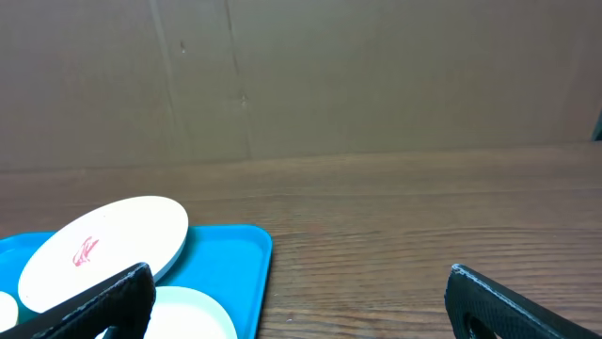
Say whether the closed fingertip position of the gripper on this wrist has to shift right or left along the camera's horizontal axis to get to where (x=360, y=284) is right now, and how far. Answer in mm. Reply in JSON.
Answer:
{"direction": "right", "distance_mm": 66}

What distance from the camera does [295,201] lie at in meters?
0.48

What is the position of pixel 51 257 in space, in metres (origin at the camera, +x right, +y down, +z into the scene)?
(-0.300, 0.108, 0.367)

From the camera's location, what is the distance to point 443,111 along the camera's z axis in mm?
577

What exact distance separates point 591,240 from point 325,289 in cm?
31.0

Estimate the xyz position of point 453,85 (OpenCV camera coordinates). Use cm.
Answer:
(28.4, -15.2, 55.4)

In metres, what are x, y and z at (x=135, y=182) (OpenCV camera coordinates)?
(-0.317, 0.027, 0.593)

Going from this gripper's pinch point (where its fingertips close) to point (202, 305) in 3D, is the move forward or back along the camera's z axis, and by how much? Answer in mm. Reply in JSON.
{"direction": "forward", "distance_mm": 200}

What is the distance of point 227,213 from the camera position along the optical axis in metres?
0.47

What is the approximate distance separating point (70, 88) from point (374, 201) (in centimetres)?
63.4

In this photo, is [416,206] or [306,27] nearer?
[416,206]

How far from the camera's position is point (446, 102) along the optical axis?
0.57m

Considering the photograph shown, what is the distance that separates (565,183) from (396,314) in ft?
1.22

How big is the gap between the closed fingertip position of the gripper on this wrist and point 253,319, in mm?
220

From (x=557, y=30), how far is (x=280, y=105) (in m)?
0.48

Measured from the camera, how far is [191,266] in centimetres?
36.7

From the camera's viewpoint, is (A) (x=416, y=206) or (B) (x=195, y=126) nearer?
(A) (x=416, y=206)

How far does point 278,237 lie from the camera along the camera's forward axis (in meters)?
0.40

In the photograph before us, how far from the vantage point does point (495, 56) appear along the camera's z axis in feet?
1.73

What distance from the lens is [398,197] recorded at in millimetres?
462

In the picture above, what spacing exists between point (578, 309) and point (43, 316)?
0.38m

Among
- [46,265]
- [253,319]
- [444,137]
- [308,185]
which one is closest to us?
[253,319]

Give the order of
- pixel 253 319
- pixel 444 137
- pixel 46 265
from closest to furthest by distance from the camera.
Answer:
pixel 253 319 < pixel 46 265 < pixel 444 137

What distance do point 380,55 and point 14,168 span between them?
0.85 metres

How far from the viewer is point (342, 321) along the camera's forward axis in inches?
11.20

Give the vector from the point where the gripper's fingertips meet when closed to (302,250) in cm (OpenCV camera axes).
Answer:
(0.5, 6.6, 28.3)

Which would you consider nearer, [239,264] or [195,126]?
[239,264]
